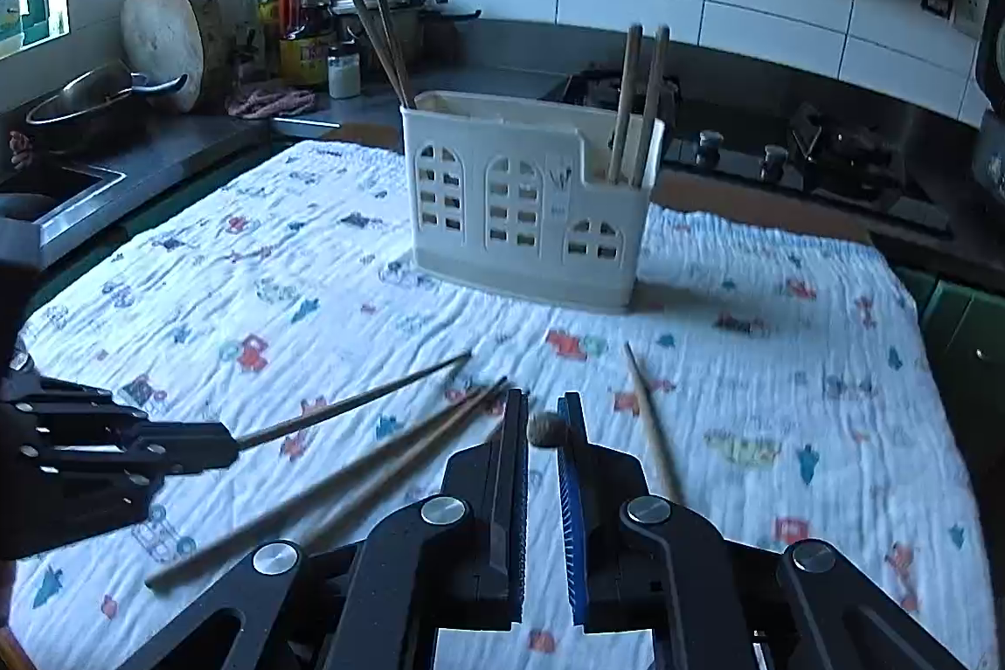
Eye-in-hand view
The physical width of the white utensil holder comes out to 18.6 cm.
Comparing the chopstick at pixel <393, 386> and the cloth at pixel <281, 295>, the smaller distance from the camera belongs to the chopstick.
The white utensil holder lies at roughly 39.5 cm from the camera.
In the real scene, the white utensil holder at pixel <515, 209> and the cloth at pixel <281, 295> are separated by 20.5 cm, point to point.
